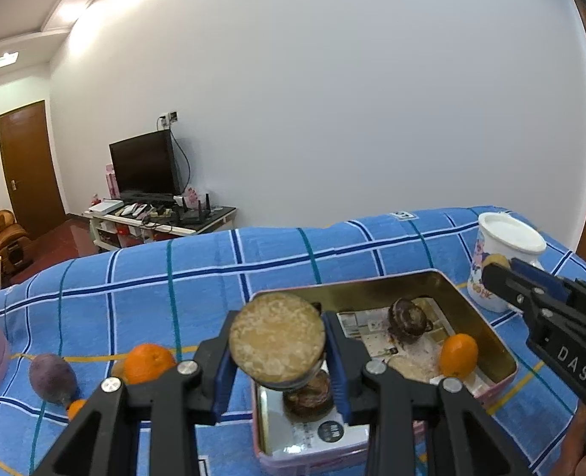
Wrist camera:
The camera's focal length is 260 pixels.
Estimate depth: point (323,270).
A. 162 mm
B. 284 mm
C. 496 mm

B

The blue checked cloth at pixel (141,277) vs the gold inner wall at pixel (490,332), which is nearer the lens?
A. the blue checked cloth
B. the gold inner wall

B

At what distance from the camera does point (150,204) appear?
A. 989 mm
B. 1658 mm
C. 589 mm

B

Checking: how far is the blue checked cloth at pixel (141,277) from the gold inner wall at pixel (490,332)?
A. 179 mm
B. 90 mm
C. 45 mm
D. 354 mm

D

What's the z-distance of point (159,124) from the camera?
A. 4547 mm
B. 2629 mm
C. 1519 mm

C

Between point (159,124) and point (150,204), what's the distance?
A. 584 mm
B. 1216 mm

A

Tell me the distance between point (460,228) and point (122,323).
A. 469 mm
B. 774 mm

A

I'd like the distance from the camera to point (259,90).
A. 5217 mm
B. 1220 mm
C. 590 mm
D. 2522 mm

B

